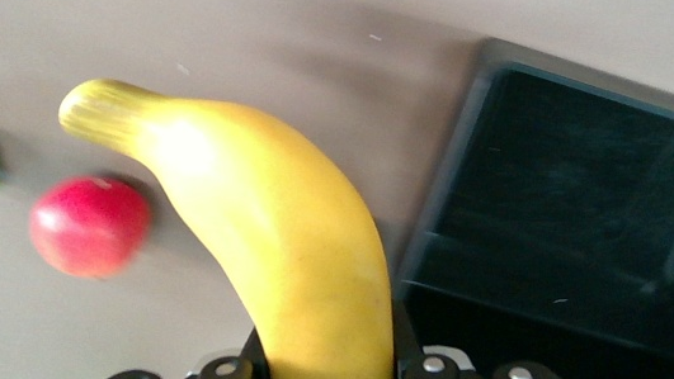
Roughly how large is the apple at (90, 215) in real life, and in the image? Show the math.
Physical span ≈ 7.8 cm
Edges: (90, 176), (90, 276)
Apparent span = 276 - 176 = 100 px
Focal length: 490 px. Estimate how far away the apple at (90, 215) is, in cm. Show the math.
Depth = focal length · physical span / apparent span = 490 · 7.8 / 100 = 38.2 cm
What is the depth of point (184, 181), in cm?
11.9
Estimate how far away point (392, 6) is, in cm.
33.1
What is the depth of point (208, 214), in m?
0.12
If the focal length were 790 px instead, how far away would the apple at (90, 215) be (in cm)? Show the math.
Depth = focal length · physical span / apparent span = 790 · 7.8 / 100 = 61.6 cm
